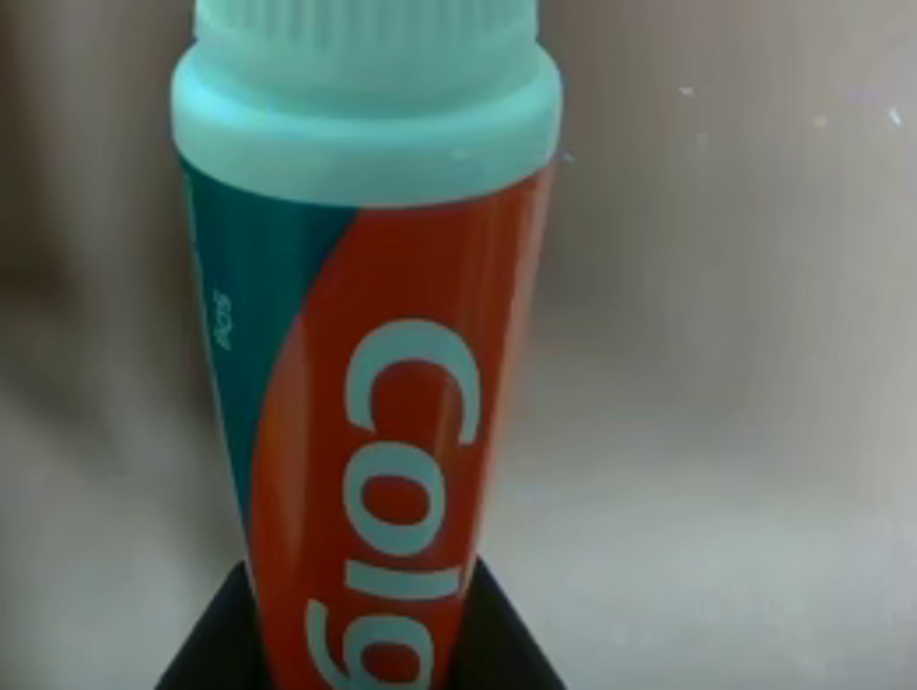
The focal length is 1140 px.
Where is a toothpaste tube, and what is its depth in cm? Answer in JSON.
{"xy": [365, 75], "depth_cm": 5.6}
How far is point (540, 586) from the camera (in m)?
0.159
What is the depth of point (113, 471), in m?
0.160
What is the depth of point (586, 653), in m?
0.158
